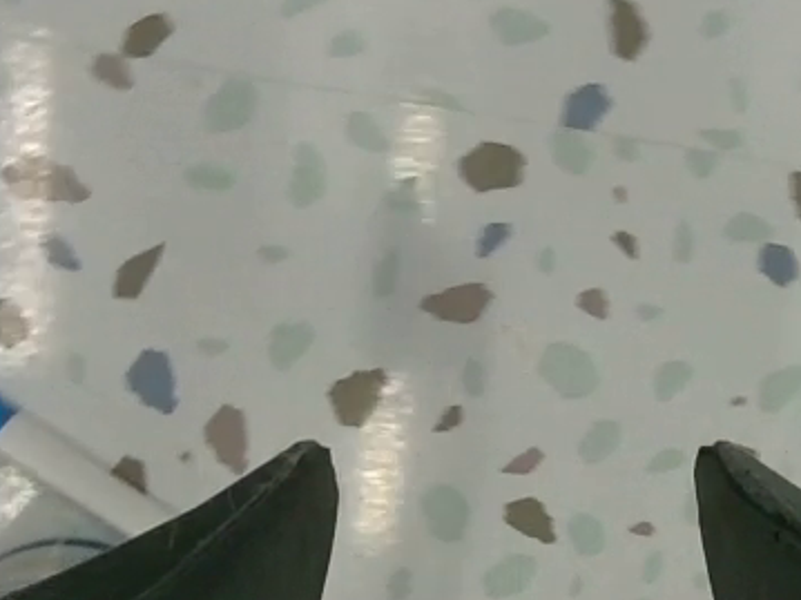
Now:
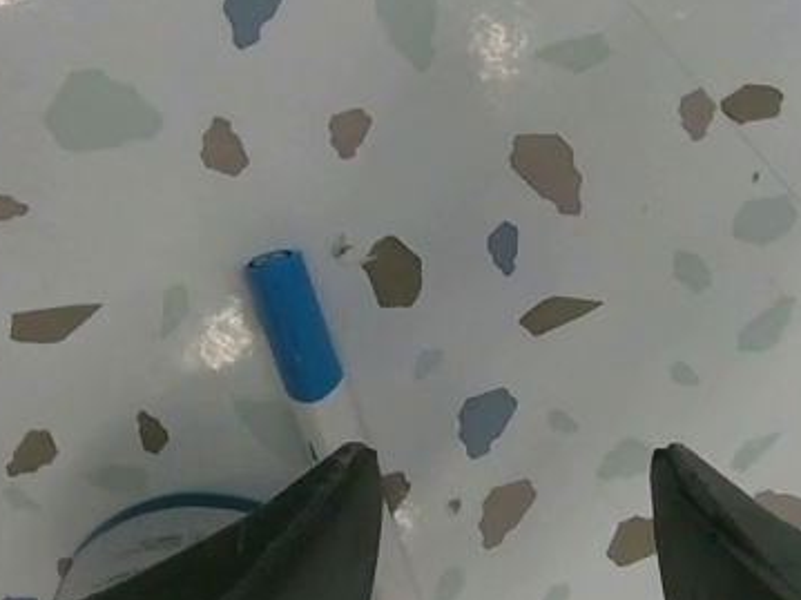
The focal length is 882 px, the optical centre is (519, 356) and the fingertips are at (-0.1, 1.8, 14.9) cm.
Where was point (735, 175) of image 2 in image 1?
[180, 90]
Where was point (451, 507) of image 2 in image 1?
[184, 459]
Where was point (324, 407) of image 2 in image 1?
[4, 439]
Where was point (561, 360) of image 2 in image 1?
[171, 303]
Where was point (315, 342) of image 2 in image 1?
out of view
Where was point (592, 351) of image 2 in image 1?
[189, 281]
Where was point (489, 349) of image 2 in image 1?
[110, 329]
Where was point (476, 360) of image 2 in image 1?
[107, 342]
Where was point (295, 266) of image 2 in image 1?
out of view
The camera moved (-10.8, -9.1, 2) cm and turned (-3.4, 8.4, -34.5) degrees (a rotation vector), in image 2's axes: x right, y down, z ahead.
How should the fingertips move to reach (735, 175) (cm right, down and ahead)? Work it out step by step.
Same point in image 1: (180, 90)
Lens distortion: small
Without the rotation = (180, 90) rotated by (3.4, -8.4, 34.5) degrees = (269, -180)
Shift in x = 269 − 735 = -466 px
Pixels from centre = 269 − 519 = -250 px
Depth = (focal length × move right − pixels from centre × move ahead) / shift = (882 × (-10.8) − (-250) × 2) / (-466) = (-9525.6 − (-500)) / (-466) = -9025.6 / (-466) = 19.4 cm
Right of the camera = (x − centre x) × depth / focal length = (735 − 519) × 19.4 / 882 = 4.8 cm
Down from the camera = (y − centre y) × depth / focal length = (175 − 356) × 19.4 / 882 = -4.0 cm
Offset = (right, down, depth) − fingertips = (4.8, -4.0, 19.4) − (-0.1, 1.8, 14.9) = (4.9, -5.8, 4.5) cm
Would the fingertips close on that exact spot? no
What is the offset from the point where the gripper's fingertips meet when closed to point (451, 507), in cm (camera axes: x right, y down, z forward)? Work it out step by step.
Same point in image 1: (184, 459)
Lens distortion: small
Without the rotation = (184, 459) rotated by (3.4, -8.4, 34.5) degrees = (49, 152)
Shift in x = 49 − 451 = -402 px
Pixels from centre = 49 − 519 = -470 px
Depth = (focal length × move right − pixels from centre × move ahead) / shift = (882 × (-10.8) − (-470) × 2) / (-402) = (-9525.6 − (-940)) / (-402) = -8585.6 / (-402) = 21.4 cm
Right of the camera = (x − centre x) × depth / focal length = (451 − 519) × 21.4 / 882 = -1.6 cm
Down from the camera = (y − centre y) × depth / focal length = (507 − 356) × 21.4 / 882 = 3.7 cm
Offset = (right, down, depth) − fingertips = (-1.6, 3.7, 21.4) − (-0.1, 1.8, 14.9) = (-1.5, 1.9, 6.5) cm
Would the fingertips close on that exact spot? no
